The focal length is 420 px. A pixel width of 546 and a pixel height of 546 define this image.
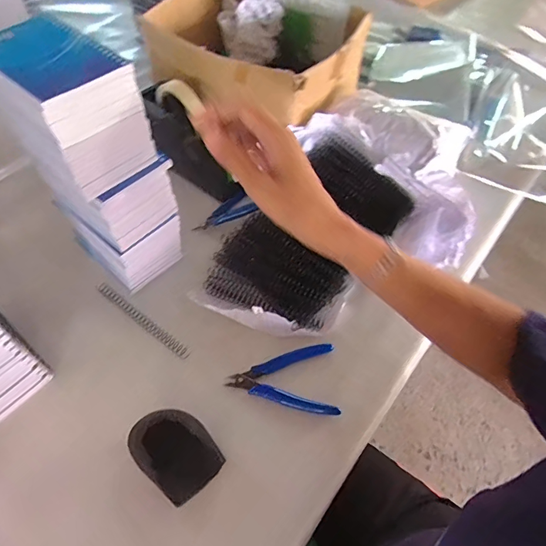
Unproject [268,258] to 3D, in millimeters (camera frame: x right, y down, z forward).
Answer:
(-6, -18, 532)

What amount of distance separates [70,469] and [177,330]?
173 mm

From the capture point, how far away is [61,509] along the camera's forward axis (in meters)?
0.39

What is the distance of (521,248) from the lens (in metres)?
1.47

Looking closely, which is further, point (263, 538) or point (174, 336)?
point (174, 336)

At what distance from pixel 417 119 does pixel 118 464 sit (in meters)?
0.54

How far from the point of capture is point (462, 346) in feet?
1.24

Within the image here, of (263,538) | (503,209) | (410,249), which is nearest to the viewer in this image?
(263,538)

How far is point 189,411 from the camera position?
1.418ft

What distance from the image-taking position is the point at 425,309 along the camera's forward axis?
1.213 feet

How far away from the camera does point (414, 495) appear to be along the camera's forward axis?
56.7cm

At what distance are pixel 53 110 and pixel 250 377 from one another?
31.1 cm

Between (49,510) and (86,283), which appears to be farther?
(86,283)

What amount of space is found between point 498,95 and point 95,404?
0.79 meters

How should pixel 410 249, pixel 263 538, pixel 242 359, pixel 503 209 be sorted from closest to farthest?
pixel 263 538 < pixel 242 359 < pixel 410 249 < pixel 503 209

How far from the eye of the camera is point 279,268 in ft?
1.72

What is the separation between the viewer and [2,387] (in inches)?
16.43

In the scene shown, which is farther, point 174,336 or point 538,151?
point 538,151

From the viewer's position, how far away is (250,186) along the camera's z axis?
0.33 meters

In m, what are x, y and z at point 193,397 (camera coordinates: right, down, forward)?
(-0.084, 0.132, 0.443)

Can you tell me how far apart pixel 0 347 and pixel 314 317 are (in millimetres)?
321

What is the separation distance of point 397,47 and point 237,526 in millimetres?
869

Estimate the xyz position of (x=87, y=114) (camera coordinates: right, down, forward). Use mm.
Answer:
(-148, -127, 335)
